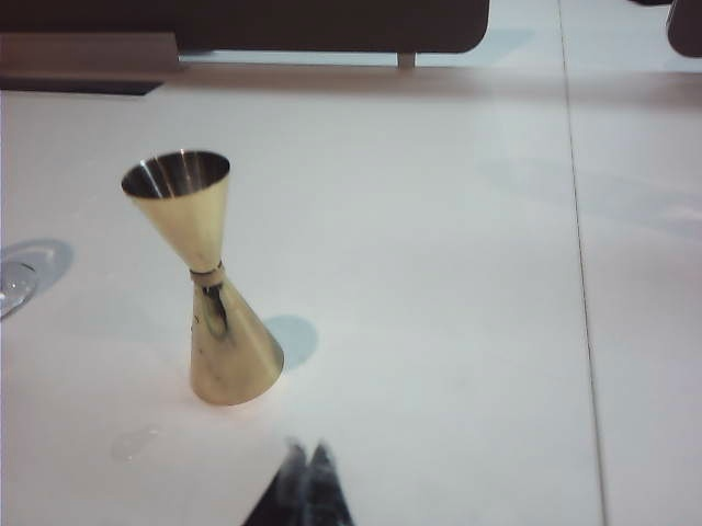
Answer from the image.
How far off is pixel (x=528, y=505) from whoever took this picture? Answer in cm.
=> approximately 21.0 centimeters
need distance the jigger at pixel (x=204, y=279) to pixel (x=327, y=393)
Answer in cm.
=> approximately 8.7 centimeters
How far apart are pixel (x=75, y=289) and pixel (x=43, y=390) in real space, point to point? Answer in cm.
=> approximately 8.8 centimeters
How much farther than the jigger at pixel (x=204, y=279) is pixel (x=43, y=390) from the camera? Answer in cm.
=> approximately 4.4 centimeters
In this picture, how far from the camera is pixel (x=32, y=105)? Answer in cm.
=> approximately 65.4 centimeters
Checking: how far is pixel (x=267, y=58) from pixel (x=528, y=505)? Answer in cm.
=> approximately 69.6 centimeters
